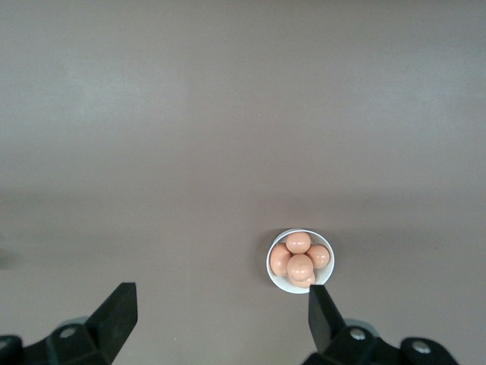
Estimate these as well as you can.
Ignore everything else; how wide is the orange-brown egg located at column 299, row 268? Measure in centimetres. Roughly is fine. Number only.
4

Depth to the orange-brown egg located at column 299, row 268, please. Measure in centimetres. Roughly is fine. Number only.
48

